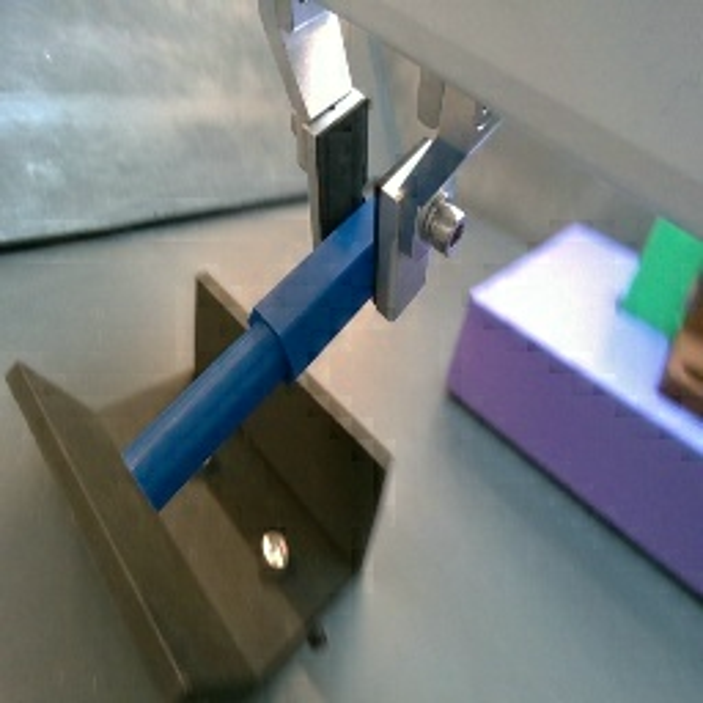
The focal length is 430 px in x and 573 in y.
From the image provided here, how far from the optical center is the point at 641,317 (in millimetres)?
282

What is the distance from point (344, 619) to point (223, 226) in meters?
0.28

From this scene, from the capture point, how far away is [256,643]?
14.4 centimetres

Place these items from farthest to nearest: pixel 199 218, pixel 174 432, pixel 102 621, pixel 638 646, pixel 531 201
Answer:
pixel 531 201 → pixel 199 218 → pixel 638 646 → pixel 102 621 → pixel 174 432

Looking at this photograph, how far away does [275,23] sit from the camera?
0.12m

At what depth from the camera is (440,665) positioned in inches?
6.28

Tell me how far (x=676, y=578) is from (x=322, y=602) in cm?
18.4

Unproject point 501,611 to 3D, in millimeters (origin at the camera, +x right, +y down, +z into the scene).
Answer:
(67, 83, 180)

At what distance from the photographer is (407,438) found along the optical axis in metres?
0.24

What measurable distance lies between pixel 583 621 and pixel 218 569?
0.511ft

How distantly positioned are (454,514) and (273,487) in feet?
0.29

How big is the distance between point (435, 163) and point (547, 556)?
0.529 ft

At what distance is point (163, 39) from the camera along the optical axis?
1.235ft

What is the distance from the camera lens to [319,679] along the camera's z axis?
14.8 centimetres

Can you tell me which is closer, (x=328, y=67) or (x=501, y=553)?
(x=328, y=67)

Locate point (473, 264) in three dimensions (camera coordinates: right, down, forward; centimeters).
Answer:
(13.4, -6.7, 44.1)

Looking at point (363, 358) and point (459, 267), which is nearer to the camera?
point (363, 358)

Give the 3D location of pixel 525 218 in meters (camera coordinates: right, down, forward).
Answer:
(0.216, -0.118, 0.506)

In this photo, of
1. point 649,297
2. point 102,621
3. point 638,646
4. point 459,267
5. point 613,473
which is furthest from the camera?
point 459,267

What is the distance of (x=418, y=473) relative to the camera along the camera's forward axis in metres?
0.22

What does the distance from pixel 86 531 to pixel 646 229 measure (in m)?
0.52

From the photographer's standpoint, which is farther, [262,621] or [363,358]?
[363,358]

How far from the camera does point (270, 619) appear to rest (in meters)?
0.15
